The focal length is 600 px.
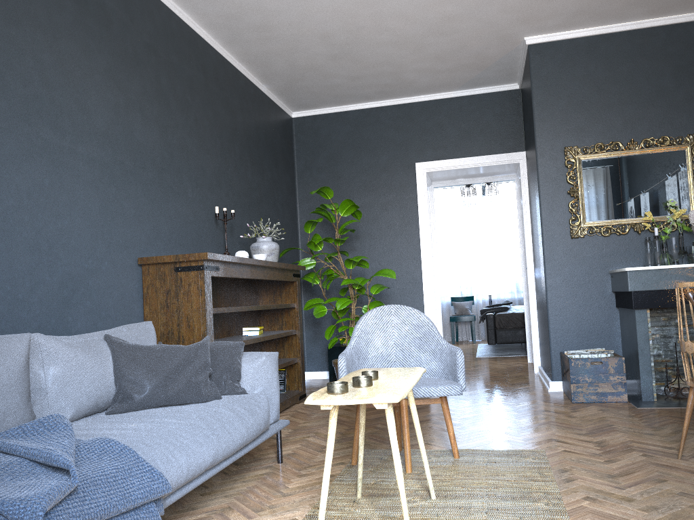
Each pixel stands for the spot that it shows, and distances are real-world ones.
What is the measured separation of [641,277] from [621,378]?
74cm

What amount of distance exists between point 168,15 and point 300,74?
67.6 inches

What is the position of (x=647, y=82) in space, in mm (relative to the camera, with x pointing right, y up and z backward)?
(2462, 1536, -4923)

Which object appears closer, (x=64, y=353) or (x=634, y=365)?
(x=64, y=353)

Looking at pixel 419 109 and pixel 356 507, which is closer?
pixel 356 507

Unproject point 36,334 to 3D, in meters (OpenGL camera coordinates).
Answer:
(-1.22, -0.25, -2.36)

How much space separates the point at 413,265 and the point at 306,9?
293 centimetres

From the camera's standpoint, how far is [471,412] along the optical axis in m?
4.28

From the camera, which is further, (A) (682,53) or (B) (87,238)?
(A) (682,53)

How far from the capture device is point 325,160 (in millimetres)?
6709

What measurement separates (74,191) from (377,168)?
13.0 feet

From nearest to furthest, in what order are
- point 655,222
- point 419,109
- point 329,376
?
point 655,222 < point 329,376 < point 419,109

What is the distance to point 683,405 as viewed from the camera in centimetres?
411

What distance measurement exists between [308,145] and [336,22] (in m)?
2.20

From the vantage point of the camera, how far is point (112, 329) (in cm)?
295

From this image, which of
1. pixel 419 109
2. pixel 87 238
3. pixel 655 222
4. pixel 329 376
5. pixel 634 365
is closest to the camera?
pixel 87 238

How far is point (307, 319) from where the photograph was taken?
669cm

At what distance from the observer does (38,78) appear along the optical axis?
287 centimetres

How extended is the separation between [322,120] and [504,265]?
518 centimetres

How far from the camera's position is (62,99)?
303cm

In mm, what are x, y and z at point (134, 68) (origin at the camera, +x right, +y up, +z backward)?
(-1308, 1237, -3698)

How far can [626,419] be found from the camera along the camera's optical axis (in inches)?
149

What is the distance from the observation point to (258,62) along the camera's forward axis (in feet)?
17.5
